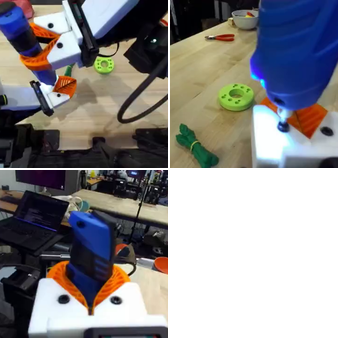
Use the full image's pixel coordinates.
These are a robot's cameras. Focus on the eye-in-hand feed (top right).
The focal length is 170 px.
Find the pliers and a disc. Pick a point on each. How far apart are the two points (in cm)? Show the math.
Pliers: pixel (219, 38), depth ≈ 75.6 cm
Disc: pixel (236, 97), depth ≈ 43.8 cm
Offset in the image plane ≈ 25.9 cm
Depth offset = 75.6 − 43.8 = 31.8 cm
Total distance = √(offset in the image plane² + depth offset²) = √(25.9² + 31.8²) = 41.0 cm
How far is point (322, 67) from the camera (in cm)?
8.2
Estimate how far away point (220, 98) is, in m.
0.408
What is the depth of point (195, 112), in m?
0.395
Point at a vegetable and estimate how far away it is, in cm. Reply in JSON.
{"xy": [196, 145], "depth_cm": 29.7}
